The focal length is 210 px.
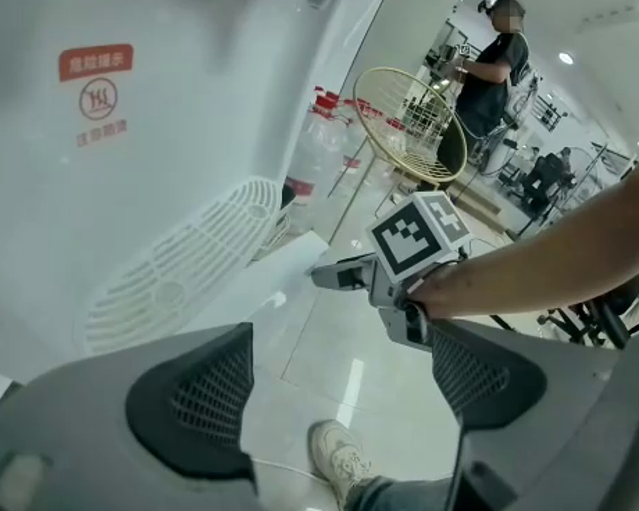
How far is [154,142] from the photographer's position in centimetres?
9.6

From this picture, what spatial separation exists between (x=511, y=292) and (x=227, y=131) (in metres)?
0.289

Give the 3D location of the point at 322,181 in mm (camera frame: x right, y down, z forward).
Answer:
(10, -261, 709)

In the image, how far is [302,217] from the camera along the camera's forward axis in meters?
0.803

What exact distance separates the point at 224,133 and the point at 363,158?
1064 millimetres

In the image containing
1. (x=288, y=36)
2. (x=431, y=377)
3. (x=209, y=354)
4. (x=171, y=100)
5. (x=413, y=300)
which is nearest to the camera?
(x=209, y=354)

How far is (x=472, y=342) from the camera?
0.202 feet

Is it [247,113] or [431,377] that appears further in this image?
[431,377]

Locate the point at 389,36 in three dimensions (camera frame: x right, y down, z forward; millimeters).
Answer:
(420, -1385, 868)

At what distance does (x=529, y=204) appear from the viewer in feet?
8.610

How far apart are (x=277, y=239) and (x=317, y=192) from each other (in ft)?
0.737

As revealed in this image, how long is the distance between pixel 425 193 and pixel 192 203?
214 mm

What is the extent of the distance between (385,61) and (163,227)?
158.6 centimetres

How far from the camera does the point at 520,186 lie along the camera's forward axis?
277.4 cm

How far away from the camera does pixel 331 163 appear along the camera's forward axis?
0.655m

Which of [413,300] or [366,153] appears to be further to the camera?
[366,153]

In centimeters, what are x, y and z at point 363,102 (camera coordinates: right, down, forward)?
(24.2, -89.0, 101.1)

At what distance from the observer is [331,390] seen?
0.527 meters

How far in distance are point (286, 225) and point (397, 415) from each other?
0.701 metres

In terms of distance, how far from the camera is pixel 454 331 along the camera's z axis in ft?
0.240

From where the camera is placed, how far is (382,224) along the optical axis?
20.0cm

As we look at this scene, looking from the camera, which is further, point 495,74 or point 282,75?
point 495,74

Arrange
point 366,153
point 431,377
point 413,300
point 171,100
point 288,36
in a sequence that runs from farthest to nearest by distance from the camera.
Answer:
1. point 366,153
2. point 431,377
3. point 413,300
4. point 288,36
5. point 171,100
